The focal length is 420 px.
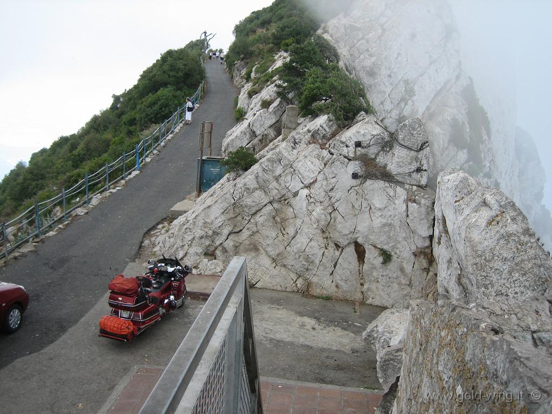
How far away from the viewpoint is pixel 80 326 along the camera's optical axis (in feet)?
26.9

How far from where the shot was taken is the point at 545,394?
2111mm

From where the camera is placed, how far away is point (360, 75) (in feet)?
78.6

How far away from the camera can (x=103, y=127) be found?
31.3m

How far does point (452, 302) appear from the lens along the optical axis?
11.5 ft

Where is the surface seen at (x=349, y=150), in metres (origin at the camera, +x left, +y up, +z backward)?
(-1.80, 1.40, -10.35)

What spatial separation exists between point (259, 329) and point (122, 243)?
529 centimetres

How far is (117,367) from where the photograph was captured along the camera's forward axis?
274 inches

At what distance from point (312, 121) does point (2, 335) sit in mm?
8728

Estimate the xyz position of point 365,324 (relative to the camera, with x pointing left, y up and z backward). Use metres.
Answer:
(-1.95, -2.55, -9.12)

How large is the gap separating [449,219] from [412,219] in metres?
2.09

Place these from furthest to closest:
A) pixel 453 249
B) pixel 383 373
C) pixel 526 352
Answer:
1. pixel 453 249
2. pixel 383 373
3. pixel 526 352

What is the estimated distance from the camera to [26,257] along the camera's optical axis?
10914 millimetres

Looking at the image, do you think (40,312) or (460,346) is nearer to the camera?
(460,346)

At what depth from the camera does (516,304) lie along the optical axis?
482cm

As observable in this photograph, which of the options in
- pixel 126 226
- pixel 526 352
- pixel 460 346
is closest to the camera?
pixel 526 352

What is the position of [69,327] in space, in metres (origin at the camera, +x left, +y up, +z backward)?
(4.00, -2.34, -8.13)

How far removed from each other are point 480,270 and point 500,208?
110 cm

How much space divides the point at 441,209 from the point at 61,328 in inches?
310

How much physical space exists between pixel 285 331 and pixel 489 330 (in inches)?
239

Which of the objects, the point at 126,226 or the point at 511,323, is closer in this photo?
the point at 511,323

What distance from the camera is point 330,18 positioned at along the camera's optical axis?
28.0 meters

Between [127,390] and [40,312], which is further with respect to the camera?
[40,312]
